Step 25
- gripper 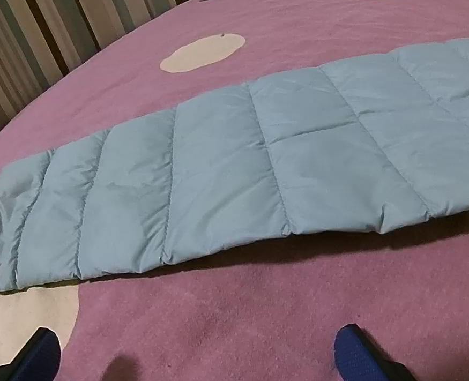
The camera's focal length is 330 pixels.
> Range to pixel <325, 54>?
27.6 centimetres.
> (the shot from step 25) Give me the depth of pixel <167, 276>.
13.5 centimetres.
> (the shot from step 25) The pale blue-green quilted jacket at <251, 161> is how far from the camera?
15.7 centimetres.
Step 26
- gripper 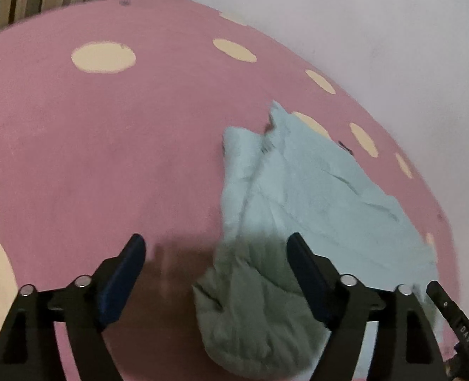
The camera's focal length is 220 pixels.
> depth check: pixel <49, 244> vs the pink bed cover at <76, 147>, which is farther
The pink bed cover at <76, 147>.
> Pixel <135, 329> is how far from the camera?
10.4 centimetres.
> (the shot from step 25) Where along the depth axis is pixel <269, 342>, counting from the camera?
10.5 centimetres.
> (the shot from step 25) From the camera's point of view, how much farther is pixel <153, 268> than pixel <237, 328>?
2.2 centimetres.
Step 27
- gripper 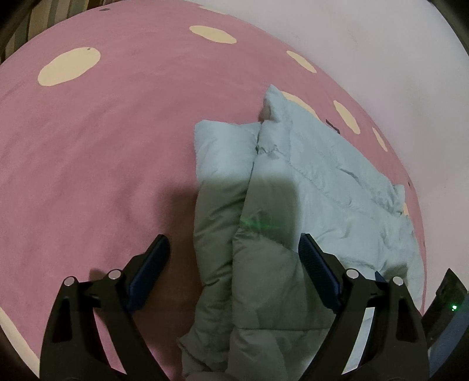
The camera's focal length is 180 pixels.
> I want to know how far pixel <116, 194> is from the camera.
9.8 centimetres.
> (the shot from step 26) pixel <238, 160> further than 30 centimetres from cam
No.
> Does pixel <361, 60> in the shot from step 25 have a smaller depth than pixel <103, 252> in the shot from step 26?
No.
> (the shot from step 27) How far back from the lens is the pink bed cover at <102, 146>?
10.4 centimetres.
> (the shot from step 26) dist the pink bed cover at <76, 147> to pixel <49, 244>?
8.6 centimetres.
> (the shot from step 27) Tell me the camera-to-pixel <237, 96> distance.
20.2 centimetres.
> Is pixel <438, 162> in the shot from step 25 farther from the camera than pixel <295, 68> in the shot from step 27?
No.
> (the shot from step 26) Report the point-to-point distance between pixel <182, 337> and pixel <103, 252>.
7.6 centimetres.
